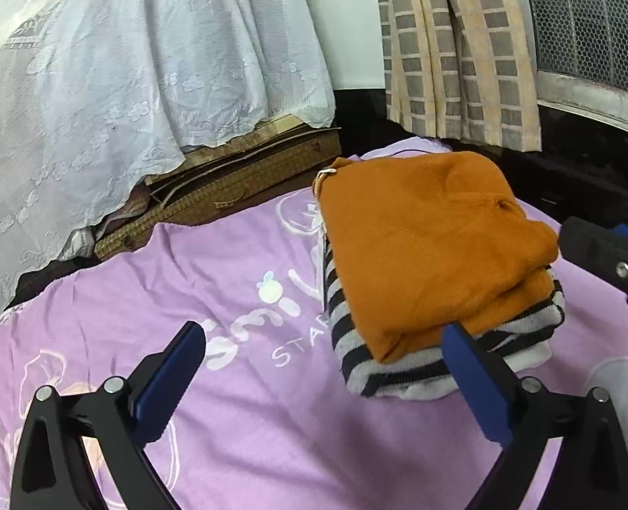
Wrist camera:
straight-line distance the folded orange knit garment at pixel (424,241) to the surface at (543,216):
32.6 centimeters
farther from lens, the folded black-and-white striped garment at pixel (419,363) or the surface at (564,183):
the surface at (564,183)
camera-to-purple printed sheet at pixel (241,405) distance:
24.3 centimeters
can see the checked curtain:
yep
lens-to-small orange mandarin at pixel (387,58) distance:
not in view
